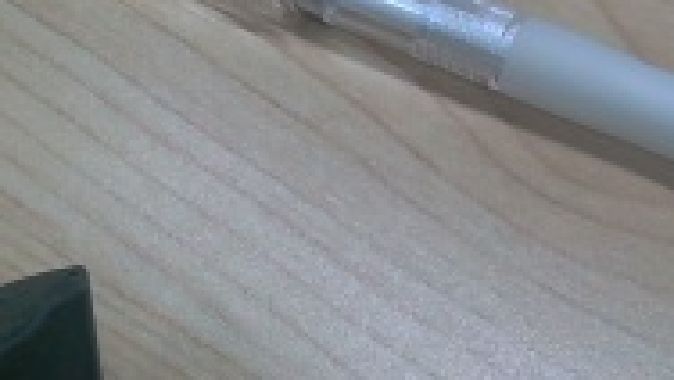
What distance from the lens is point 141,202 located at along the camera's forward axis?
115mm

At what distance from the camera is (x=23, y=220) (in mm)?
115

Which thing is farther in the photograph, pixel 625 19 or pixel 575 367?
pixel 625 19

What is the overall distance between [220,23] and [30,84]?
0.101ft

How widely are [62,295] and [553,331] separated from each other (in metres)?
0.059

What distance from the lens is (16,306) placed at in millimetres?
76

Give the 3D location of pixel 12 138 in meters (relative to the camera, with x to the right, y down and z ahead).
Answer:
(-0.048, -0.008, 0.123)

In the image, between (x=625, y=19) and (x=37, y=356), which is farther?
(x=625, y=19)

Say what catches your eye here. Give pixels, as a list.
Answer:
- clear pen (464, 19)

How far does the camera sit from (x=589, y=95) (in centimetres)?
10.9

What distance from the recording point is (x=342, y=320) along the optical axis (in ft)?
0.337

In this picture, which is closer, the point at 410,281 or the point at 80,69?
the point at 410,281

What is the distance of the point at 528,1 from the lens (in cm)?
12.8

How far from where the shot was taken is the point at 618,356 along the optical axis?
9.6cm

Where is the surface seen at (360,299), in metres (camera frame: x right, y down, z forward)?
(0.003, 0.015, 0.104)

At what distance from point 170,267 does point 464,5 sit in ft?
0.187

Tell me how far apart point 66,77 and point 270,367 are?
2.33 inches

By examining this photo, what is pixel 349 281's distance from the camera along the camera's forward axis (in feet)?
0.347
